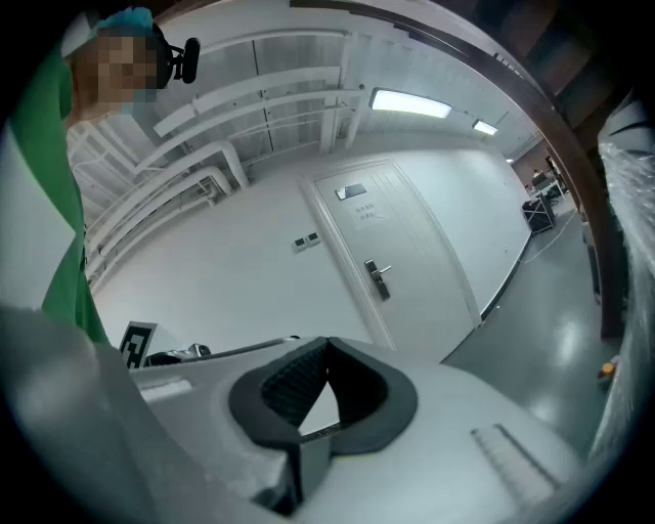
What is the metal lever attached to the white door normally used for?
It is normally used to unlatch the door so that it can be opened or closed.

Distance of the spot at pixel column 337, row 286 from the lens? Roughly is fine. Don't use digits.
one hundred eleven centimetres

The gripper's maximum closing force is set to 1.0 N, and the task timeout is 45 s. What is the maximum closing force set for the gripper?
1.0 N

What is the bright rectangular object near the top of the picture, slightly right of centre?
A ceiling light

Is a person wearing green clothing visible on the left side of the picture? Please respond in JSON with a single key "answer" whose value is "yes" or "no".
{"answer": "yes"}

